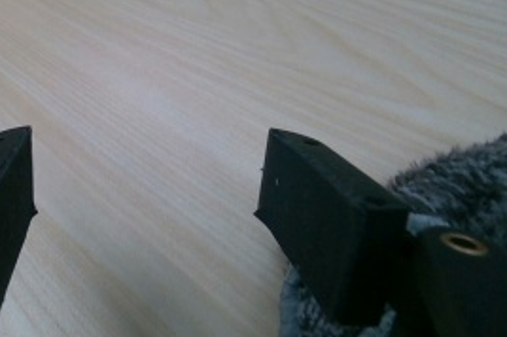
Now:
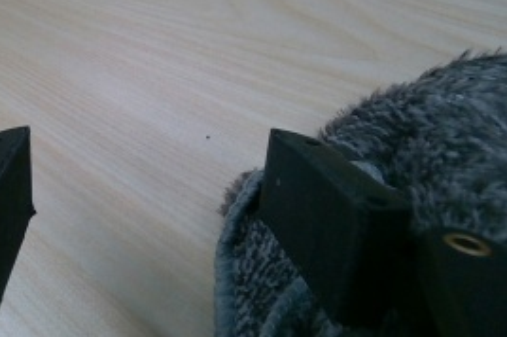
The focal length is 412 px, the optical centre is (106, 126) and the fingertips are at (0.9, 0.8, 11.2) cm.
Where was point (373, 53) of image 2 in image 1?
[431, 101]
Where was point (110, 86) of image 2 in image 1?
[160, 104]
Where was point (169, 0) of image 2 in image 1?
[221, 23]
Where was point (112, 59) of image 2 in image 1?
[162, 77]
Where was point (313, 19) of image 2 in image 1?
[368, 59]
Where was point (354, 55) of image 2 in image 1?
[411, 101]
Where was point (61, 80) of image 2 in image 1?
[108, 92]
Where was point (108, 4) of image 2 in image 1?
[158, 20]
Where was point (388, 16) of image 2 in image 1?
[446, 64]
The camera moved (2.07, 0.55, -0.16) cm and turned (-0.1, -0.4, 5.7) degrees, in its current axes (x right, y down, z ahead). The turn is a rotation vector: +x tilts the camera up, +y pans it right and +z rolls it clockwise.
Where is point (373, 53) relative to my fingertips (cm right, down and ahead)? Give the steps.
Match in image 1: (431, 101)
Lens distortion: small
Without the rotation = (431, 101) rotated by (0.1, 0.4, -5.7) degrees = (432, 68)
Parallax in x = 432 - 373 = 59 px
Pixels from centre = 432 - 106 = 326 px
Depth = (focal length * move right - pixels from centre * move ahead) / parallax = (412 * 2.07 - 326 * (-0.16)) / 59 = (852.84 - (-52.16)) / 59 = 905 / 59 = 15.3 cm
Right of the camera = (x - centre x) * depth / focal length = (373 - 106) * 15.3 / 412 = 9.9 cm
Down from the camera = (y - centre y) * depth / focal length = (53 - 126) * 15.3 / 412 = -2.7 cm
From the fingertips = (right, down, depth) - fingertips = (9.9, -2.7, 15.3) - (0.9, 0.8, 11.2) = (9.0, -3.5, 4.1) cm
If I closed now, would that point be between the fingertips? no
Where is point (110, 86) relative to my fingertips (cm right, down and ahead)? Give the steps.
Match in image 1: (160, 104)
Lens distortion: small
Without the rotation = (160, 104) rotated by (0.1, 0.4, -5.7) degrees = (160, 98)
Parallax in x = 160 - 110 = 50 px
Pixels from centre = 160 - 106 = 54 px
Depth = (focal length * move right - pixels from centre * move ahead) / parallax = (412 * 2.07 - 54 * (-0.16)) / 50 = (852.84 - (-8.64)) / 50 = 861.48 / 50 = 17.2 cm
Right of the camera = (x - centre x) * depth / focal length = (110 - 106) * 17.2 / 412 = 0.2 cm
Down from the camera = (y - centre y) * depth / focal length = (86 - 126) * 17.2 / 412 = -1.7 cm
From the fingertips = (right, down, depth) - fingertips = (0.2, -1.7, 17.2) - (0.9, 0.8, 11.2) = (-0.7, -2.5, 6.0) cm
If I closed now, would that point be between the fingertips? no
